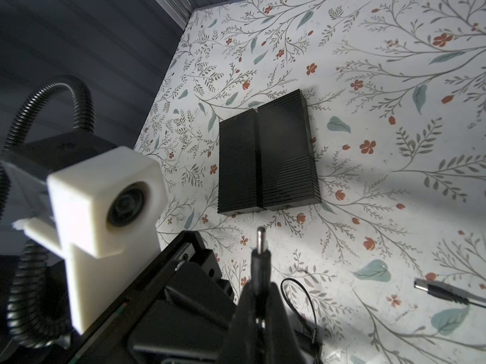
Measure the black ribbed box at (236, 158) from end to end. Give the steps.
Physical span ≈ 14.1 cm
Endpoints: (233, 116), (241, 213)
Span in the image = sqrt((241 - 233)^2 + (213 - 116)^2) = 97 px
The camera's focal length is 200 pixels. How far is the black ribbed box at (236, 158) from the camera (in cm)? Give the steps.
Depth = focal length * physical span / span in the image = 200 * 14.1 / 97 = 29.1 cm
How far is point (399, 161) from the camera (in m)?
0.216
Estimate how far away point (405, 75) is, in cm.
23.3
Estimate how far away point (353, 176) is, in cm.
23.5
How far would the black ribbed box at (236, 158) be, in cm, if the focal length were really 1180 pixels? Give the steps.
Depth = focal length * physical span / span in the image = 1180 * 14.1 / 97 = 171.5 cm
